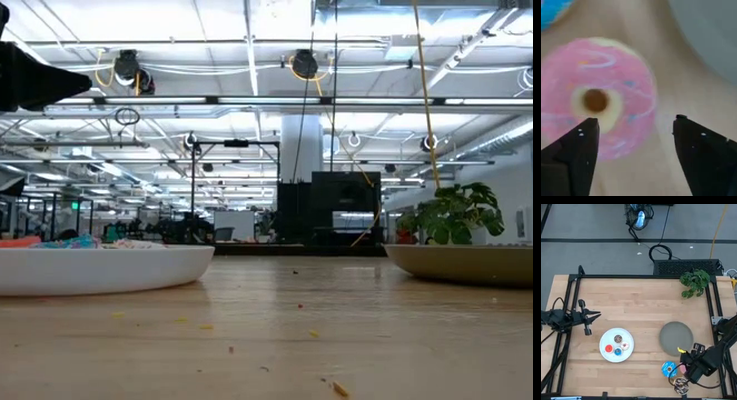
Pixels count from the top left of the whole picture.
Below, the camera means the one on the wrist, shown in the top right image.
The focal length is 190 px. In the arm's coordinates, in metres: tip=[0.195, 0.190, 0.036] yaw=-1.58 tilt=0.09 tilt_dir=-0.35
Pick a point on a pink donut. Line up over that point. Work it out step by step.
Pink donut: pixel (595, 102)
Going straight down, the gripper lands at: (629, 97)
Offset right in the image ≈ -0.025 m
Offset up in the image ≈ -0.003 m
Image right, in the arm's axes = (cos(yaw), sin(yaw)) = (cos(-1.58), sin(-1.58)) = (-0.009, -1.000)
Image up, in the arm's axes = (-sin(yaw), cos(yaw)) = (1.000, -0.009)
Move = offset right * image right + offset up * image up = -0.025 * (-0.009, -1.000) + (-0.003) * (1.000, -0.009) = (-0.003, 0.025) m
New position = tip + move = (0.195, 0.190) + (-0.003, 0.025) = (0.192, 0.215) m
Distance to move = sqrt((-0.003)^2 + 0.025^2) = 0.025 m
Lined up already (within 0.02 m)? 0.025 >= 0.02, so no
